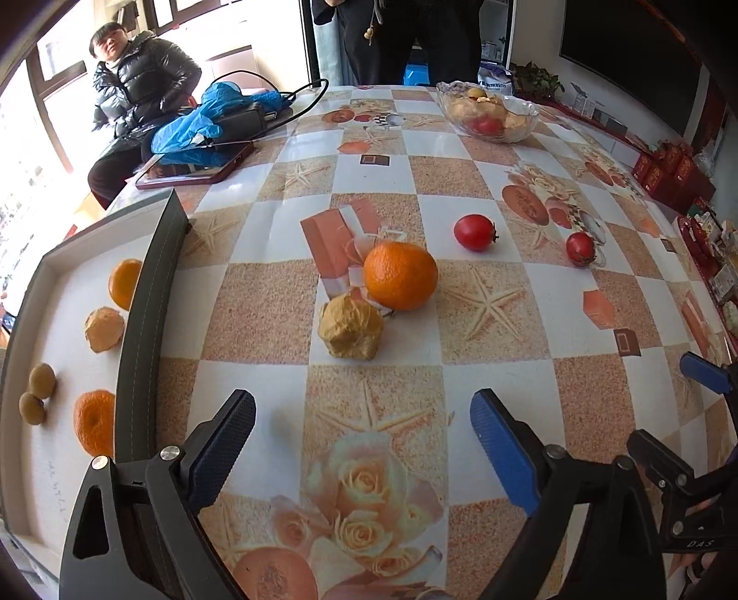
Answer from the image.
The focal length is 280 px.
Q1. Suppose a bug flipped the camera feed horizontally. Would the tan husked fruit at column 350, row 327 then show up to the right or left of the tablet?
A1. Left

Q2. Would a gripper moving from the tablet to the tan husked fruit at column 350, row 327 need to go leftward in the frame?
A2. No

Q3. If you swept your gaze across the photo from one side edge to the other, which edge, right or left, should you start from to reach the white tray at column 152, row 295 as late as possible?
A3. Right

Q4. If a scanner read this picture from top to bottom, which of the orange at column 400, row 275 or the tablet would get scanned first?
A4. The tablet

